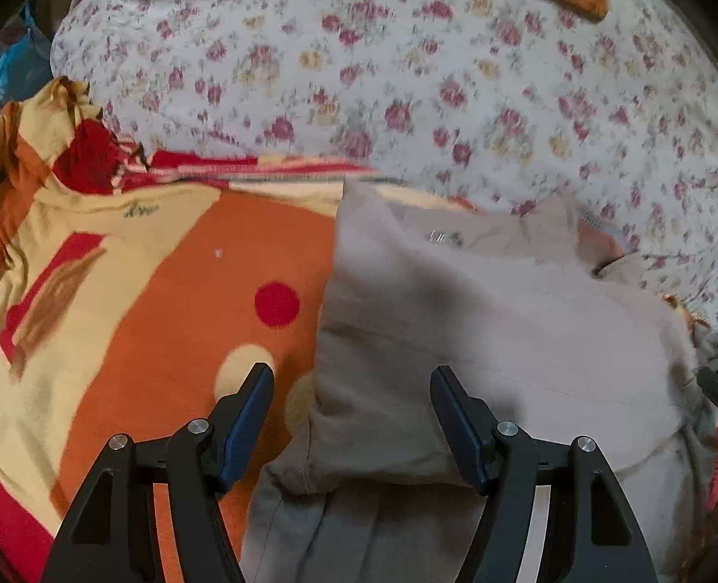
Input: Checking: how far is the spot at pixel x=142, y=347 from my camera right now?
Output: It's 130 millimetres away.
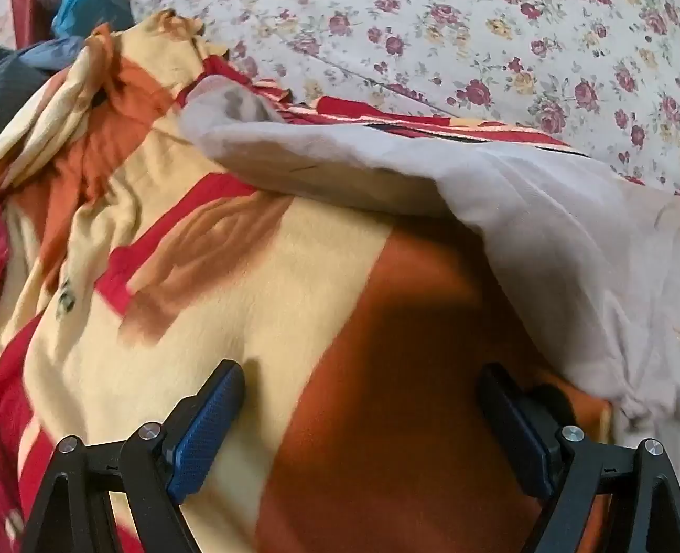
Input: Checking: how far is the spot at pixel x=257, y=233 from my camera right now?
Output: It's 178 millimetres away.
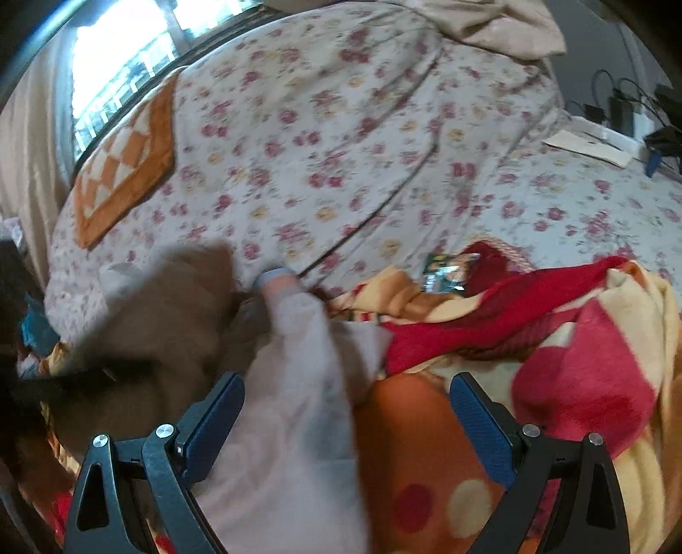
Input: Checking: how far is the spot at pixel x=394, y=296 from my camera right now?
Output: It's 282 millimetres away.
